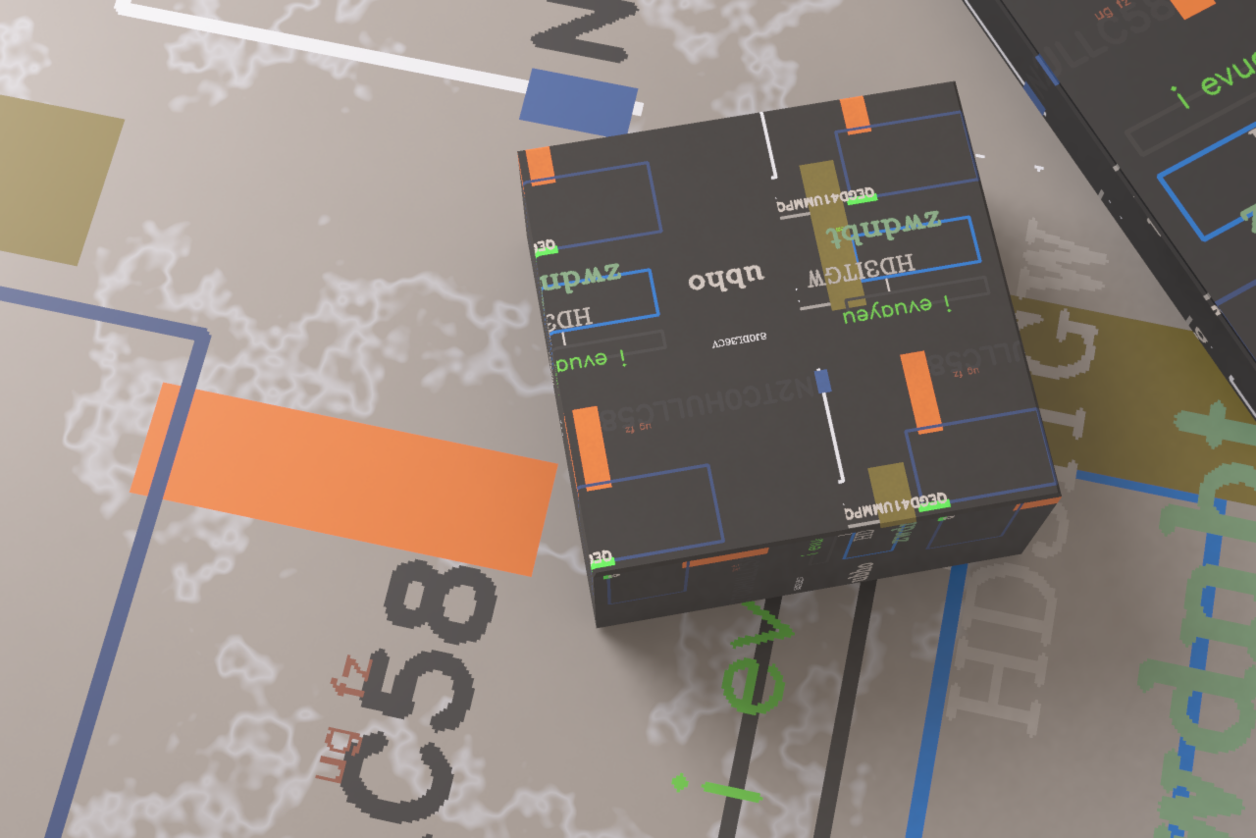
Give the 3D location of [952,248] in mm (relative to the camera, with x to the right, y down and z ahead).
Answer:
(71, -37, 450)

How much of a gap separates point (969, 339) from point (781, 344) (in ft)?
0.13

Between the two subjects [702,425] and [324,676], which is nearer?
[702,425]

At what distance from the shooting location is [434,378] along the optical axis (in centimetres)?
49.2

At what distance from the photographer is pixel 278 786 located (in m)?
0.46

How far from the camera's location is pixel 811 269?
0.45 metres

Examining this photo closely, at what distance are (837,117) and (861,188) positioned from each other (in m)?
0.02

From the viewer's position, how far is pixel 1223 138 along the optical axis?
494 mm

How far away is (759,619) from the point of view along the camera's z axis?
473 millimetres

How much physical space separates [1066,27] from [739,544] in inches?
6.49

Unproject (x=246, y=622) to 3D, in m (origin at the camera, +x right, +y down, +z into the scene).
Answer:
(-0.087, 0.047, 0.473)

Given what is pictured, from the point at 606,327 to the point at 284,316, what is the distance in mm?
94

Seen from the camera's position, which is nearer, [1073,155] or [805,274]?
[805,274]

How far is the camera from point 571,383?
1.444 ft

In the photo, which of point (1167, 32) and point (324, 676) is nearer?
point (324, 676)

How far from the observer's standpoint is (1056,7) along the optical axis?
0.51m

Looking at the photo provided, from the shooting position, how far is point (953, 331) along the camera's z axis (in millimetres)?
444

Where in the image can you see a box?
(783, 353)
